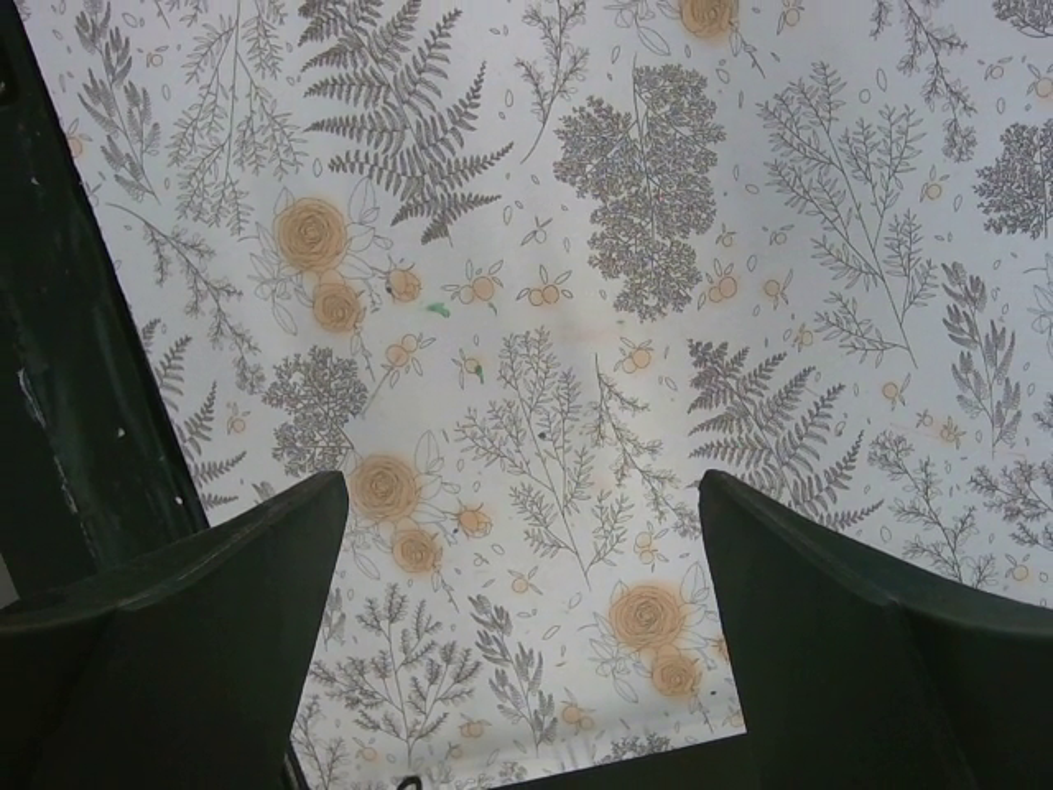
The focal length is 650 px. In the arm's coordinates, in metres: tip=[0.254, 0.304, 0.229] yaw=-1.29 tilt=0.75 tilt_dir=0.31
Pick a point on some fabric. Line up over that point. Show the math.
Fabric: pixel (517, 264)
Where the gripper would land: (535, 390)
Error right in the picture ≈ -0.010 m
Error up in the picture ≈ 0.070 m
Picture right, in the arm's axes = (cos(yaw), sin(yaw)) = (cos(-1.29), sin(-1.29)) = (0.277, -0.961)
Picture up, in the arm's axes = (-sin(yaw), cos(yaw)) = (0.961, 0.277)
Move = error right · picture right + error up · picture up = -0.010 · (0.277, -0.961) + 0.070 · (0.961, 0.277) = (0.065, 0.029) m
Goal = tip + move = (0.254, 0.304) + (0.065, 0.029) = (0.319, 0.333) m
Distance to move = √(0.065² + 0.029²) = 0.071 m
Lined up before moving (within 0.02 m)? 0.071 ≥ 0.02, so no
